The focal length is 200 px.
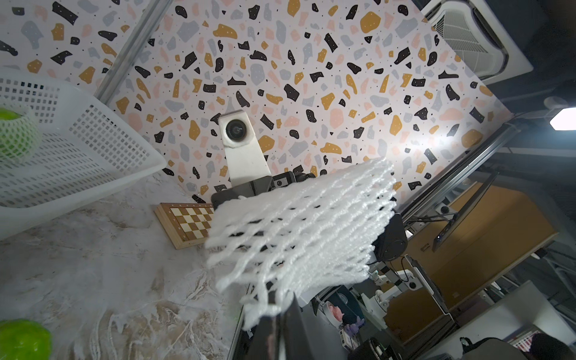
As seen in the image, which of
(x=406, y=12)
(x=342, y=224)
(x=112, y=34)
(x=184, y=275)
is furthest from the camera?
(x=406, y=12)

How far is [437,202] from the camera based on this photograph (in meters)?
0.684

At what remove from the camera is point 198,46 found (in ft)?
2.136

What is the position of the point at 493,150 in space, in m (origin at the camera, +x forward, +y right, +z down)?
(0.644, 0.666, -0.113)

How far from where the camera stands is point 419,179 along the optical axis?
719 mm

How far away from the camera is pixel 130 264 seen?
38.5 cm

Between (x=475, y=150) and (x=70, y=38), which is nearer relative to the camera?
(x=70, y=38)

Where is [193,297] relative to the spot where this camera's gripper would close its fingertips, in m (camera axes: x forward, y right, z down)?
(0.340, -0.196, 0.170)

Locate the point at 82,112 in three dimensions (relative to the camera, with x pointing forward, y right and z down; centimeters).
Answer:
(47.7, -47.8, -16.6)

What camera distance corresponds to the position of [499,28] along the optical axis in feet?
4.880

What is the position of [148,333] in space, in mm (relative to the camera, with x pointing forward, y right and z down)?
(329, -223, 223)

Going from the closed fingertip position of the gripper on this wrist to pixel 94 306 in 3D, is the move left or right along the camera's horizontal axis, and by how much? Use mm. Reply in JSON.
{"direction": "left", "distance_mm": 286}

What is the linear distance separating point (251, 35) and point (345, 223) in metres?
0.740

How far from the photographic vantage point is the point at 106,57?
0.604 meters

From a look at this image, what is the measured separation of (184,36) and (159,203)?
0.506 metres

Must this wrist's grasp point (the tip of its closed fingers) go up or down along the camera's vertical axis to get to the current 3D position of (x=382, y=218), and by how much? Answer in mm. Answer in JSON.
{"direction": "up", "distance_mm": 35}

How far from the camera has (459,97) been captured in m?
0.669

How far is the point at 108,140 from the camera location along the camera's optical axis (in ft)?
1.618

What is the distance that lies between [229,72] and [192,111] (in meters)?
0.177

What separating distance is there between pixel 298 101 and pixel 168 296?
623mm

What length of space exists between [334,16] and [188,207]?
0.714 m

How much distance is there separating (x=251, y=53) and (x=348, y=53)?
1.048 ft

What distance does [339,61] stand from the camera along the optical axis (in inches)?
26.32

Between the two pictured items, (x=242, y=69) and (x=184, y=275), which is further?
(x=242, y=69)

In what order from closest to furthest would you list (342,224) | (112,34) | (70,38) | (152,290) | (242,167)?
(342,224), (242,167), (152,290), (70,38), (112,34)

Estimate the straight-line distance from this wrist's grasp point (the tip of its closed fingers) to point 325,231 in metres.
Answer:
0.036
